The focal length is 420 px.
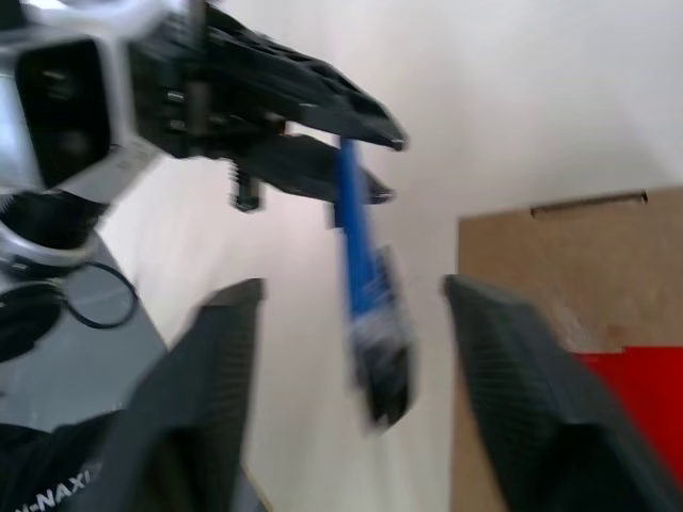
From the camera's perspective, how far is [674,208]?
5.24 inches

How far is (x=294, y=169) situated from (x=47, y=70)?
80 millimetres

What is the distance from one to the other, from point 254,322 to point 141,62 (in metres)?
0.109

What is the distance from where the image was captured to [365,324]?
3.95 inches

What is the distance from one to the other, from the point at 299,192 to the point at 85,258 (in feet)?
0.688

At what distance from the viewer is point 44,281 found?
27.6 cm

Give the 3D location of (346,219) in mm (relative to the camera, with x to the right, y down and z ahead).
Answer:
(3, -10, 131)

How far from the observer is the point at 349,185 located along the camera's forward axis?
135mm

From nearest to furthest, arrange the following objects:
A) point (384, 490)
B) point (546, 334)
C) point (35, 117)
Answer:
point (546, 334) → point (35, 117) → point (384, 490)

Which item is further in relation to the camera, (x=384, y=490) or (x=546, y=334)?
(x=384, y=490)

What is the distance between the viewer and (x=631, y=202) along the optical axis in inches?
5.54

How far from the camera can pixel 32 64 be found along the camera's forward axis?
120mm

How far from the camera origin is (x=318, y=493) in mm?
228

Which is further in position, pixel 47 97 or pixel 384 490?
pixel 384 490

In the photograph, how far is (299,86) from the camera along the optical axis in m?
0.141

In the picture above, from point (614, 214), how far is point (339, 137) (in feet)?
0.323

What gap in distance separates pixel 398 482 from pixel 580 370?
165 millimetres

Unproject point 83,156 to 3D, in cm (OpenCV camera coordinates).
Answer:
(-8.7, -3.3, 14.4)

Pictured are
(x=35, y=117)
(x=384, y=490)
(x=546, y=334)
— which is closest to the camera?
(x=546, y=334)

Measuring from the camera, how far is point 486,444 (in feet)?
0.258

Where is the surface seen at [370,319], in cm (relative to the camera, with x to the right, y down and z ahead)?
(0.9, 1.6, 10.1)

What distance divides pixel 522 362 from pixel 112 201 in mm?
278
